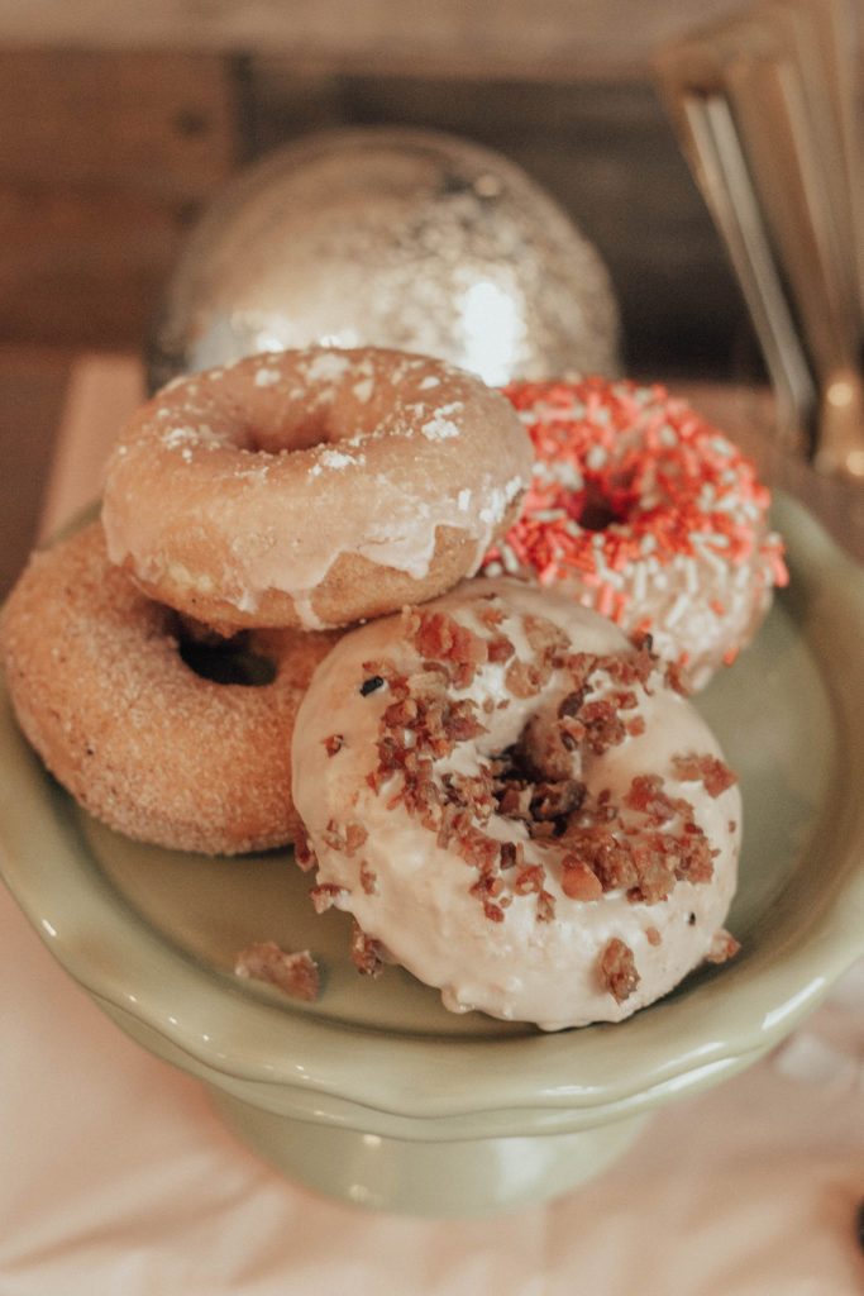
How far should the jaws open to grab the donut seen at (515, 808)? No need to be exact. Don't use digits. eight centimetres
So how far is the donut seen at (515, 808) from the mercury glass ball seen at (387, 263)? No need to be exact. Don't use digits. twenty centimetres
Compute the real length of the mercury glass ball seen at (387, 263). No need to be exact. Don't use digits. eleven centimetres
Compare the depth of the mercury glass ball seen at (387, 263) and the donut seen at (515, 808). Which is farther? the mercury glass ball
